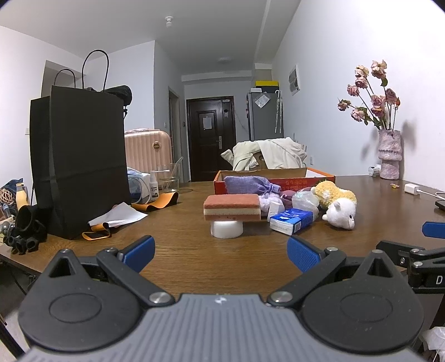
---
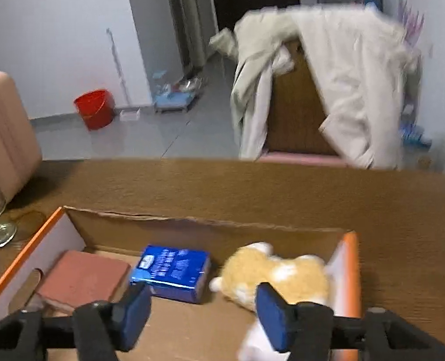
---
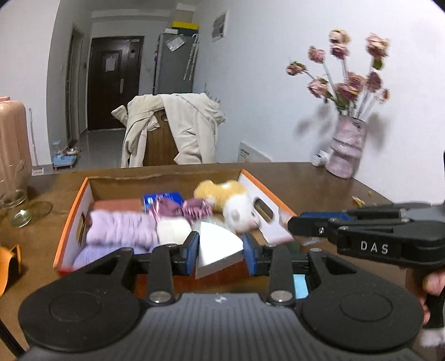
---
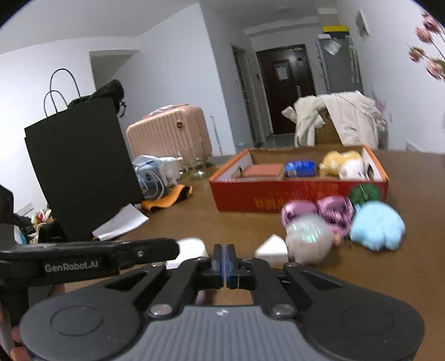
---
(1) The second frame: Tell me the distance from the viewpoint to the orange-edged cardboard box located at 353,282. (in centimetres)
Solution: 23.0
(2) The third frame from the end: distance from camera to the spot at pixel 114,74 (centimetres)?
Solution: 261.7
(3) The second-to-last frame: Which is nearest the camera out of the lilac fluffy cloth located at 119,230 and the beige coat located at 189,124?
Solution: lilac fluffy cloth
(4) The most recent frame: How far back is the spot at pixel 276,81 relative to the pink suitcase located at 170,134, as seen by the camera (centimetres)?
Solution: 328.8
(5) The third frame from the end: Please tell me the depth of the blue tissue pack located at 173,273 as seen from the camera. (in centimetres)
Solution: 31.2
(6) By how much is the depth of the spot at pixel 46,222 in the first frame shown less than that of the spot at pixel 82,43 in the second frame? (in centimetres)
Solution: 211.8
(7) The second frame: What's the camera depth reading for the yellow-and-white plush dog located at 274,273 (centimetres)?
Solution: 26.5
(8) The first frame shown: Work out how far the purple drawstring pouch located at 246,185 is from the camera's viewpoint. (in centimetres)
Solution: 46.4
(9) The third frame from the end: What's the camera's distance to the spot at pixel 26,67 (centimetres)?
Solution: 268.0
